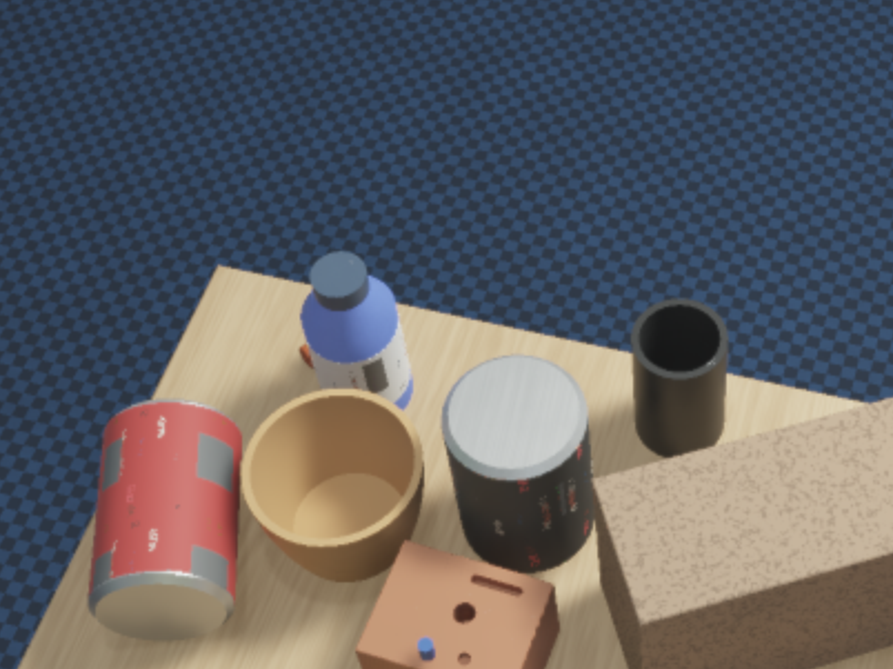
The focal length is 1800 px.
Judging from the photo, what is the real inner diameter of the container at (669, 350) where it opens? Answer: ~43 millimetres.
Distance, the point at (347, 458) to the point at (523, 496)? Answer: ~144 millimetres.
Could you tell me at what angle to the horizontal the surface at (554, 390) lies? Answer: ~0 deg.
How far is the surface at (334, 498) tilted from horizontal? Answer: ~0 deg.
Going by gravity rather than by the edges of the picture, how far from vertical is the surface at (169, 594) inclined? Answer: ~1 deg.
